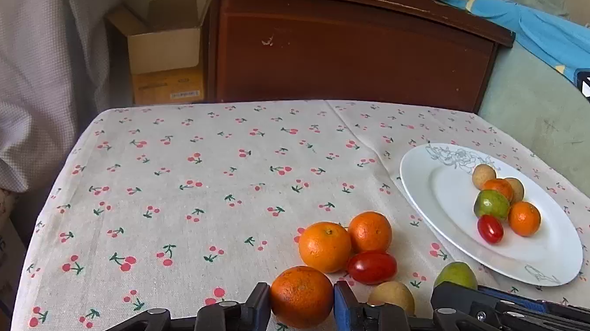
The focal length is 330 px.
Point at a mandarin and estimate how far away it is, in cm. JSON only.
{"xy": [301, 294], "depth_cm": 13.6}
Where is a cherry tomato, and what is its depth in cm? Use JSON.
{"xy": [371, 266], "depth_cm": 18.6}
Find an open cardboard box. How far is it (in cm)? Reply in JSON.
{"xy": [164, 48], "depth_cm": 43.8}
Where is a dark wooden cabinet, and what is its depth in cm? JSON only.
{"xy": [347, 48], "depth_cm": 39.2}
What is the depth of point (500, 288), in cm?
20.0
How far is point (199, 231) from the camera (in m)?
0.21
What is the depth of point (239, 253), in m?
0.20
